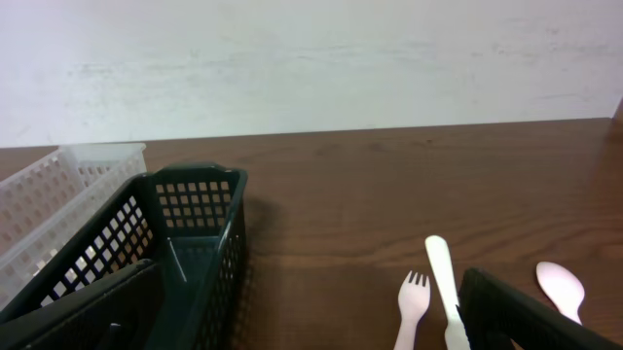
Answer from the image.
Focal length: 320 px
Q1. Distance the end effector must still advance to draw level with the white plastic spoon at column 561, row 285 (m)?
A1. 0.142 m

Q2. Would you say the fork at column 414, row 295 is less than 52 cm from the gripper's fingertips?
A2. Yep

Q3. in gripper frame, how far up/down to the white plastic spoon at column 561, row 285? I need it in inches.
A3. Down by 5.3 in

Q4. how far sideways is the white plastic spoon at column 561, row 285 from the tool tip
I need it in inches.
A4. Right by 8.8 in

